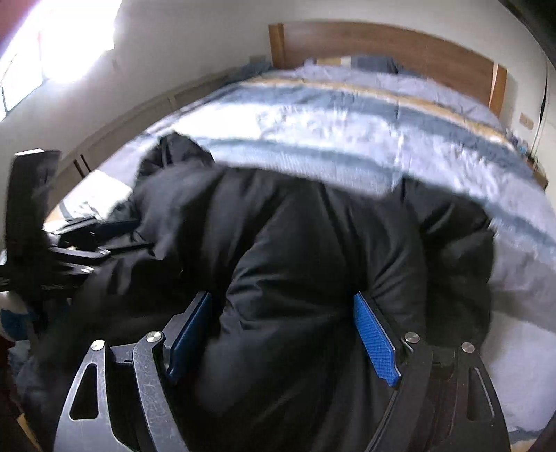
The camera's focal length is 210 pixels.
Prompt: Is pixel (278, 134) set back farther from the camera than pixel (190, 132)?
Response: No

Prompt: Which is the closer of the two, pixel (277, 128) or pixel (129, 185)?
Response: Pixel (129, 185)

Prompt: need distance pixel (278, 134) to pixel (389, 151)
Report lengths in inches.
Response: About 11 in

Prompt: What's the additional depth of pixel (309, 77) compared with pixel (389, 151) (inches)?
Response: About 24 in

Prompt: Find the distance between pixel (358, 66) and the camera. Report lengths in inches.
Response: About 40 in

